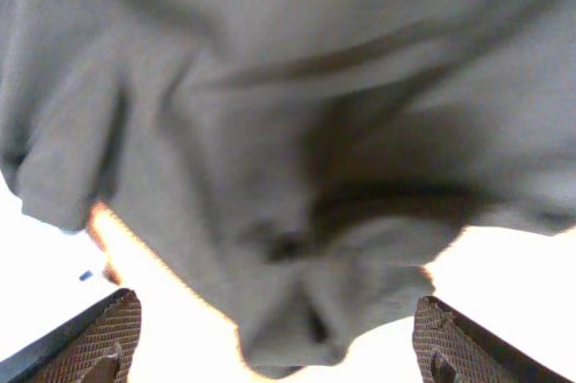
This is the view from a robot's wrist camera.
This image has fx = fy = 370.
- side shift to align with the shirt at pixel (290, 143): right: 0.6 centimeters
- end effector approach offset of the shirt at pixel (290, 143): 10.9 centimeters
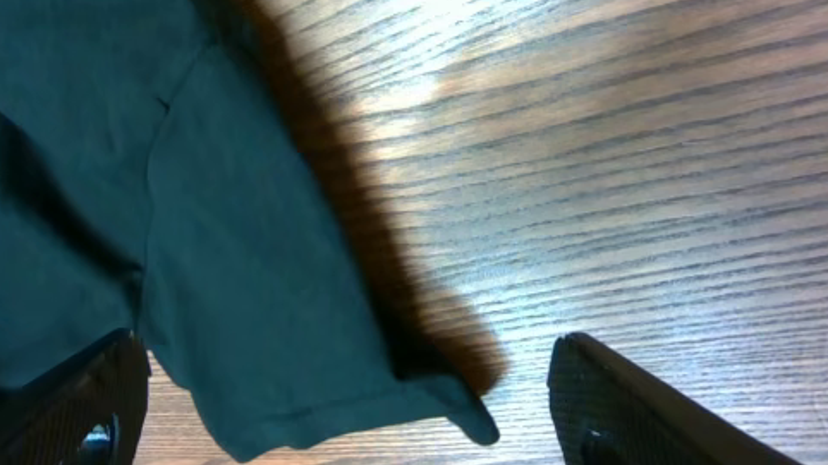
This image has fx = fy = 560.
- side shift to align with the shirt at pixel (11, 160): left: 15.4 centimeters
- end effector approach offset of the shirt at pixel (11, 160): 15.6 centimeters
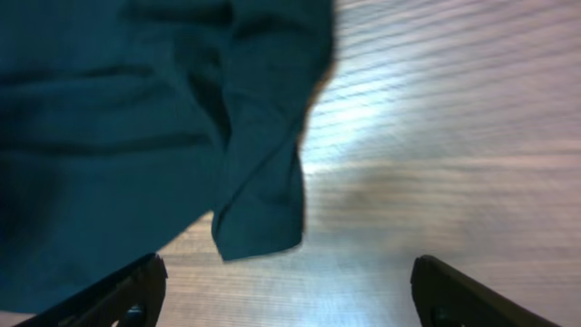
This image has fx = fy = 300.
- side shift to align with the black sleeve at pixel (263, 182): left: 2.1 centimeters
- end effector approach offset of the black sleeve at pixel (263, 182): 14.9 centimeters
